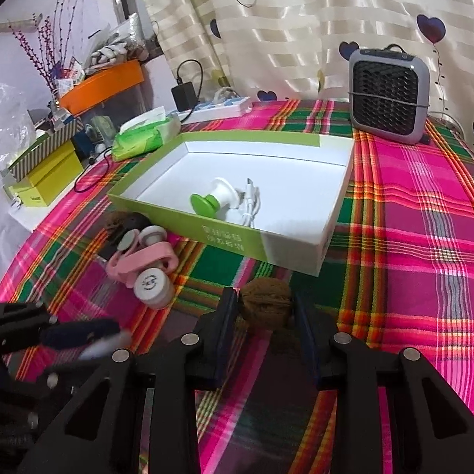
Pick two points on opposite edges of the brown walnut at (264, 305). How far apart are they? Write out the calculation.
Physical size ~ 2.7 cm
Opposite edges: (262, 328), (268, 277)
Size in the image = sqrt((268 - 262)**2 + (328 - 277)**2) = 51 px
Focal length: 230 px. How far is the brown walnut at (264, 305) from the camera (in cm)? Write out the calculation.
Depth = focal length * physical size / size in the image = 230 * 2.7 / 51 = 12.2 cm
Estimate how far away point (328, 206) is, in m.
0.200
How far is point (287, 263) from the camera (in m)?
0.157
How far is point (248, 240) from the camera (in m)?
0.158
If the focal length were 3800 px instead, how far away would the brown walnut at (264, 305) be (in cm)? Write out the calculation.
Depth = focal length * physical size / size in the image = 3800 * 2.7 / 51 = 201.2 cm
